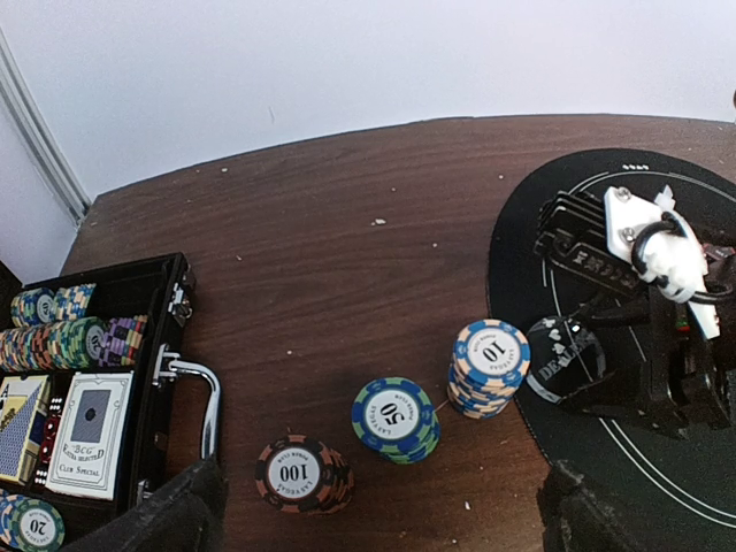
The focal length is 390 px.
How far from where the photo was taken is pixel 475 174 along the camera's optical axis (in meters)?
0.38

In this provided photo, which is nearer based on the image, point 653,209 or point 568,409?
point 653,209

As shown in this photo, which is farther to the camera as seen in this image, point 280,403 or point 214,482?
point 280,403

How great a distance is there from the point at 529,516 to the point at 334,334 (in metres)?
0.17

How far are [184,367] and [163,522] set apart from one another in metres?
0.19

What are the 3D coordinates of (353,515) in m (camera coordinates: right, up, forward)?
(-0.014, -0.127, 0.191)

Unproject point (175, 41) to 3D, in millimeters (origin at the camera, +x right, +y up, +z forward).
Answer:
(-224, 271, 329)

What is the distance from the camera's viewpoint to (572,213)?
0.14m

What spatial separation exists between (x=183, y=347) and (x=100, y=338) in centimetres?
6.9

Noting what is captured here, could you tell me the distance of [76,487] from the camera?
0.17 m

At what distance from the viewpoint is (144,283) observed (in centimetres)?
28.5

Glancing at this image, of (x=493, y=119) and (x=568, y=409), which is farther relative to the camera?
(x=493, y=119)

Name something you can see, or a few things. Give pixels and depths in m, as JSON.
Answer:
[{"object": "open black case", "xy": [104, 345], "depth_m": 0.229}]

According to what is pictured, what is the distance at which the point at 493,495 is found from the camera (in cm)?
19.1

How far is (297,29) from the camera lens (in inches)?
13.86

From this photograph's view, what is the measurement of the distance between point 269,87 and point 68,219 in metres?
0.35

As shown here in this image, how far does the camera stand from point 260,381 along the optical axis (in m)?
0.25

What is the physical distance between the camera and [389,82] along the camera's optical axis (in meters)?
0.42
